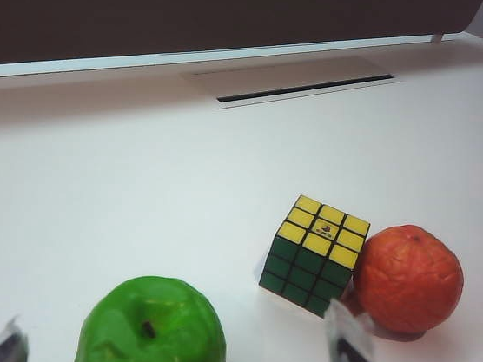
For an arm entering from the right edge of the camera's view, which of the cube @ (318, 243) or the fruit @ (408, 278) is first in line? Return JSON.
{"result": "the fruit"}
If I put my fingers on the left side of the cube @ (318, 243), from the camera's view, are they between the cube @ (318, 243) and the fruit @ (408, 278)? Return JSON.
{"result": "no"}
